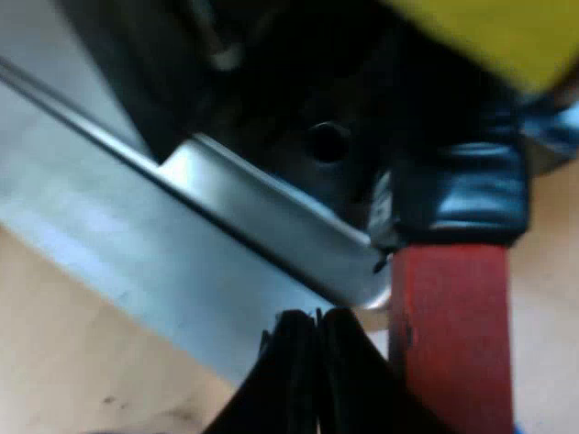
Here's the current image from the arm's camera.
[request] Tell me how far into the scene the spot at pixel <301, 321> sits, measured from the camera.
A: 4 inches B: 18 inches C: 9 inches D: 2 inches
[reply] A
[request] In this picture, how far from the camera is the spot at pixel <239, 57>?
A: 9 inches B: 5 inches C: 18 inches D: 2 inches
[reply] A
[request] Would the spot at pixel <142, 67> be farther from the viewpoint than the spot at pixel <194, 201>?
A: Yes B: No
[reply] B
[request] Range to the spot at pixel <73, 374>?
A: 6 inches B: 33 inches C: 19 inches D: 11 inches
[reply] D
